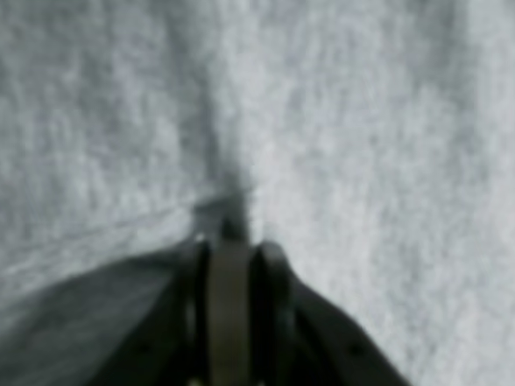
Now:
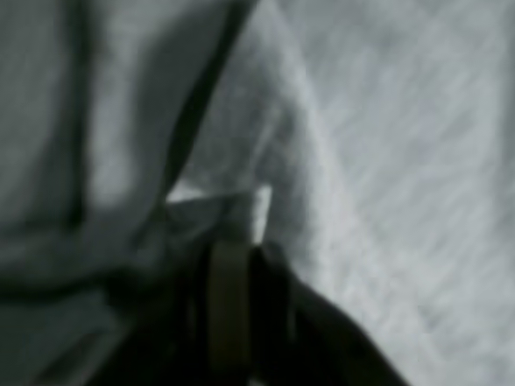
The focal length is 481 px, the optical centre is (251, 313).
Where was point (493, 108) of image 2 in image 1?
hidden
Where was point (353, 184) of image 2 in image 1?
out of view
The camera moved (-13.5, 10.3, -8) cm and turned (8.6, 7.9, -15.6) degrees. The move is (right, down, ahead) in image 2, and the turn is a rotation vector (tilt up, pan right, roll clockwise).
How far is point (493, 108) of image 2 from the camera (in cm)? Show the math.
Same point in image 1: hidden, so can't triangulate
Depth by eye ≈ 19.8 cm
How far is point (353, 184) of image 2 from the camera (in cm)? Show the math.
Same point in image 1: out of view, so can't triangulate
Depth by eye ≈ 18.3 cm
